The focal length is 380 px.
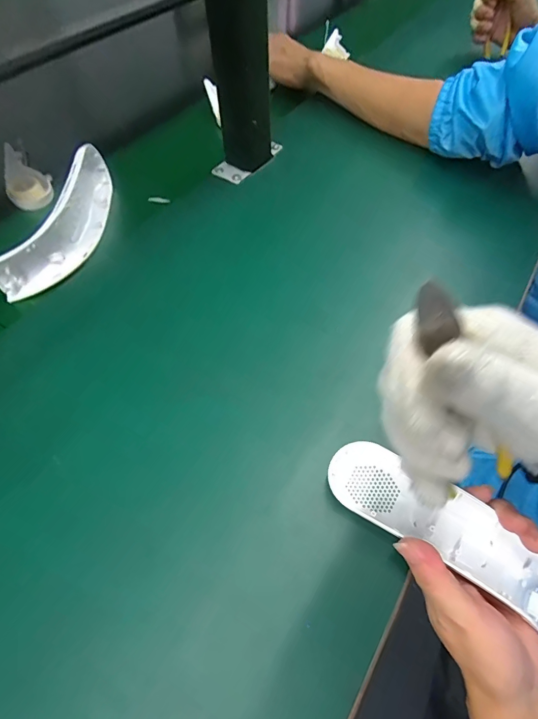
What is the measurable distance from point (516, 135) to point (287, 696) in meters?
0.647

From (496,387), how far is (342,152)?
0.478 m

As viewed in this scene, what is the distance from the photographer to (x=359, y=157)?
1.729 feet

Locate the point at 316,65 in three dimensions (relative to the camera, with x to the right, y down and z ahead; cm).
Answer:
(7.4, -40.2, 57.5)

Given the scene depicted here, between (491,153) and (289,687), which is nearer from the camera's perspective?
(289,687)

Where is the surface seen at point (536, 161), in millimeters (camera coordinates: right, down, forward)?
(351, -252, 489)

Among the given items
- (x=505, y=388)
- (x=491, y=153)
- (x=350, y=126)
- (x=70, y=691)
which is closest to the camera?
(x=505, y=388)

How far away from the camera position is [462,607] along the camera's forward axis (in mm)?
206

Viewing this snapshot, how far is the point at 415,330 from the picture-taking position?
167 mm

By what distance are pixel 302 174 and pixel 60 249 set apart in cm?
29.8

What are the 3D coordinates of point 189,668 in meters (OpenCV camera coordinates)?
(-0.066, 0.265, 0.311)

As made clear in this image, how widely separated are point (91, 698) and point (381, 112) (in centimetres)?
68.8

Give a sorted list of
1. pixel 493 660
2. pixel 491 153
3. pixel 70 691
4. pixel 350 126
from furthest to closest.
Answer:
pixel 350 126, pixel 491 153, pixel 70 691, pixel 493 660

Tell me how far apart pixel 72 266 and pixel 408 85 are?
0.469 metres

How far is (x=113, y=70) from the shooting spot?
1.666 meters

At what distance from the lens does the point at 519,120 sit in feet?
1.437

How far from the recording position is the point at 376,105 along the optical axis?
0.537 m

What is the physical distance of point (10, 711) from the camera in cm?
24.1

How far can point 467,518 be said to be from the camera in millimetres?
253

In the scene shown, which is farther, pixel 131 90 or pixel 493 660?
pixel 131 90

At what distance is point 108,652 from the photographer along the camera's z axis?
291 millimetres

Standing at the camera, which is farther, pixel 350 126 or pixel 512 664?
pixel 350 126

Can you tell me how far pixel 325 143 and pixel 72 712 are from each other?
635 mm
